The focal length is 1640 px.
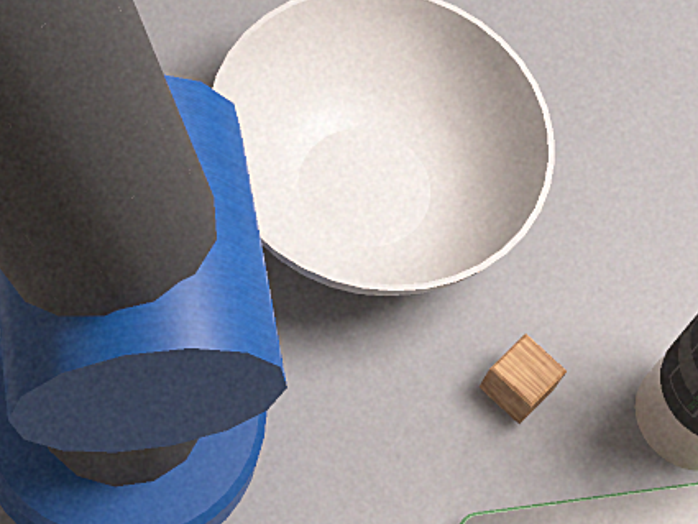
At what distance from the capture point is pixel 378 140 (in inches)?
34.09

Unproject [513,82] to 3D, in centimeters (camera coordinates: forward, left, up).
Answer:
(83.7, -8.4, 9.1)

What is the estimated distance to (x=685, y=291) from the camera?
858 millimetres

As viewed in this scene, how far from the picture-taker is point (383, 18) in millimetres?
850

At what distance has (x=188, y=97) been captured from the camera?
604 mm

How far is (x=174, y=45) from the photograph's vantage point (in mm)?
878

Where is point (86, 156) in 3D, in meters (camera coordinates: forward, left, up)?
(0.464, 0.075, 0.030)

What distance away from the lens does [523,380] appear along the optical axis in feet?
2.600

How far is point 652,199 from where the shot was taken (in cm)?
87.9

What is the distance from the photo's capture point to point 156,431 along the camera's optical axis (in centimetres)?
62.4

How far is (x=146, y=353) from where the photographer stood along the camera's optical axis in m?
0.552
